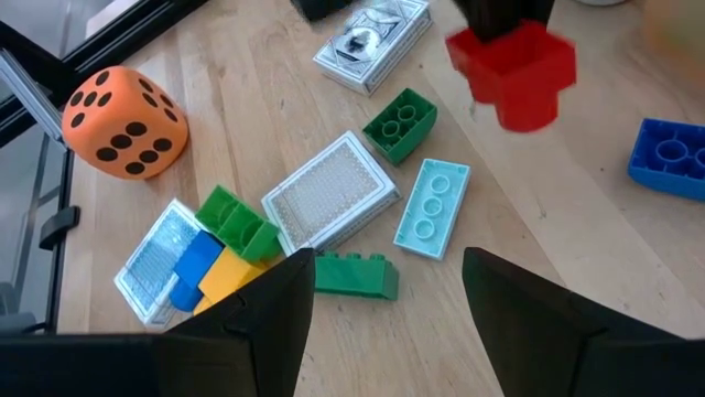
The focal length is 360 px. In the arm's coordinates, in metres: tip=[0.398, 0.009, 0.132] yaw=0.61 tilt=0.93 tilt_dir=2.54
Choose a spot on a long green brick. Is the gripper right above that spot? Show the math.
Long green brick: at (354, 276)
Where the gripper would land: (460, 321)
Error right in the image ≈ -0.053 m
Error up in the image ≈ 0.024 m
Image right, in the arm's axes = (cos(yaw), sin(yaw)) = (cos(0.61), sin(0.61)) = (0.820, 0.573)
Image up, in the arm's axes = (-sin(yaw), cos(yaw)) = (-0.573, 0.820)
Move = error right × image right + error up × image up = -0.053 × (0.820, 0.573) + 0.024 × (-0.573, 0.820) = (-0.057, -0.011) m
Goal = tip + move = (0.398, 0.009) + (-0.057, -0.011) = (0.341, -0.002) m
Distance to move = √((-0.057)² + (-0.011)²) = 0.058 m
Lined up (within 0.02 m)? 0.058 ≥ 0.02, so no
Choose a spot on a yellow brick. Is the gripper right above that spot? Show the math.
Yellow brick: at (231, 274)
Where the gripper would land: (460, 321)
Error right in the image ≈ -0.146 m
Error up in the image ≈ 0.035 m
Image right, in the arm's axes = (cos(yaw), sin(yaw)) = (cos(0.61), sin(0.61)) = (0.820, 0.573)
Image up, in the arm's axes = (-sin(yaw), cos(yaw)) = (-0.573, 0.820)
Move = error right × image right + error up × image up = -0.146 × (0.820, 0.573) + 0.035 × (-0.573, 0.820) = (-0.140, -0.055) m
Goal = tip + move = (0.398, 0.009) + (-0.140, -0.055) = (0.258, -0.046) m
Distance to move = √((-0.140)² + (-0.055)²) = 0.150 m
Lined up (within 0.02 m)? 0.150 ≥ 0.02, so no
